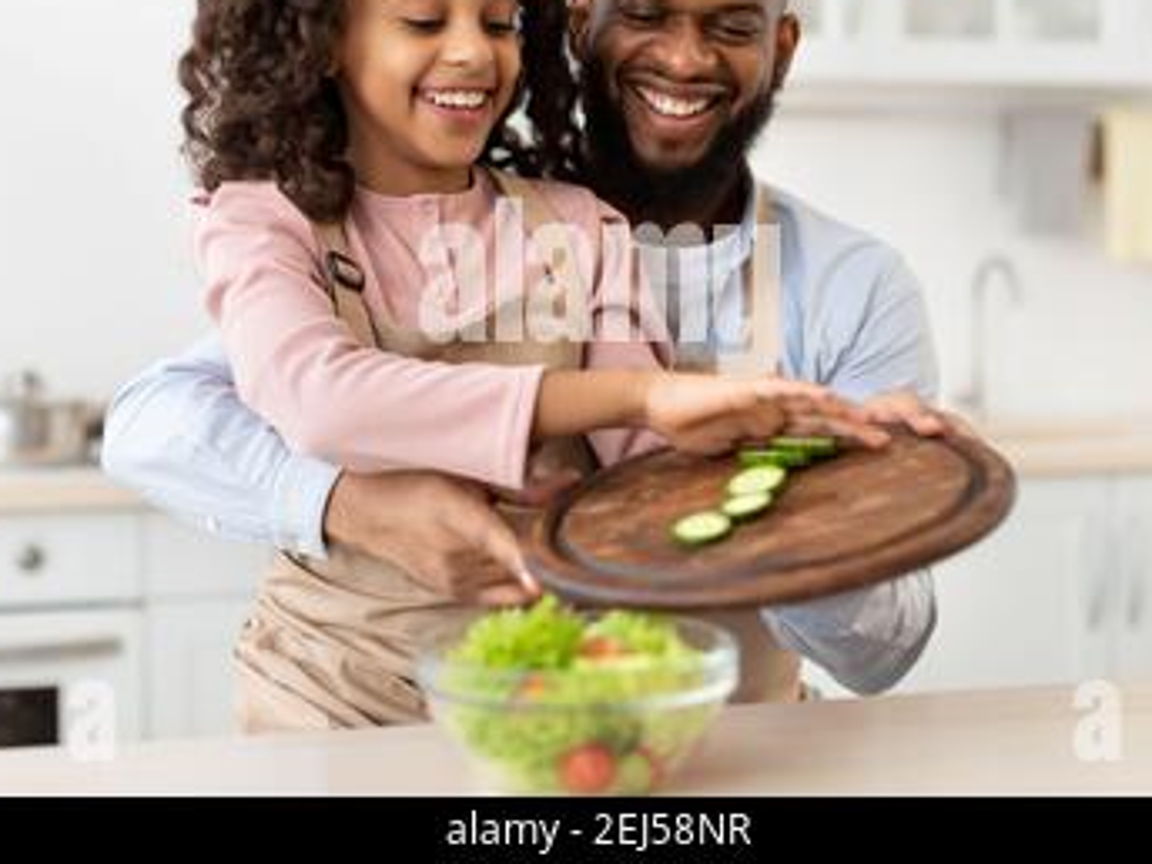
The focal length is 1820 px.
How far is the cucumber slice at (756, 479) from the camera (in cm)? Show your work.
Edge pixels: (728, 482), (786, 476)
Actual size ≈ 3.7 cm
Size in the image = sqrt((786 - 728)^2 + (482 - 476)^2) = 58 px
Distance = focal length * actual size / size in the image = 1820 * 3.7 / 58 = 116.1 cm
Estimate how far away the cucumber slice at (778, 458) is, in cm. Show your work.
Edge pixels: (739, 457), (810, 459)
Actual size ≈ 4.6 cm
Size in the image = sqrt((810 - 739)^2 + (459 - 457)^2) = 71 px
Distance = focal length * actual size / size in the image = 1820 * 4.6 / 71 = 117.9 cm
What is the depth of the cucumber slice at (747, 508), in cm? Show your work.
Edge pixels: (720, 510), (774, 500)
Actual size ≈ 3.3 cm
Size in the image = sqrt((774 - 720)^2 + (510 - 500)^2) = 55 px
Distance = focal length * actual size / size in the image = 1820 * 3.3 / 55 = 109.2 cm
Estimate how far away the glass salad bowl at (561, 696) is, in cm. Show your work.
Edge pixels: (420, 671), (737, 686)
Actual size ≈ 17.6 cm
Size in the image = sqrt((737 - 420)^2 + (686 - 671)^2) = 317 px
Distance = focal length * actual size / size in the image = 1820 * 17.6 / 317 = 101.0 cm
